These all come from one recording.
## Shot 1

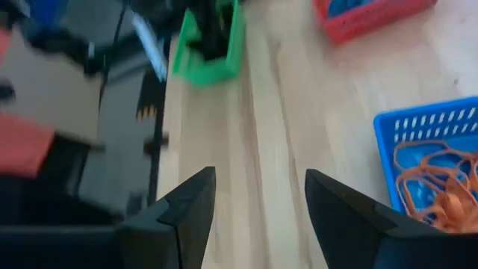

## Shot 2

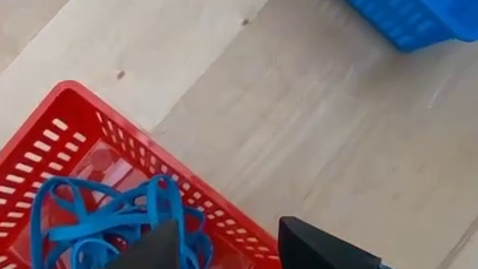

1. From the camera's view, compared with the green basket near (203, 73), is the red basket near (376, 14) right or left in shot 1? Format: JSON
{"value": "right"}
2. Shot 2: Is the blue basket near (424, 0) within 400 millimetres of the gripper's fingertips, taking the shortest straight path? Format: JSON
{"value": true}
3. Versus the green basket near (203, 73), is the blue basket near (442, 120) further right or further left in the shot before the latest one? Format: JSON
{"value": "right"}
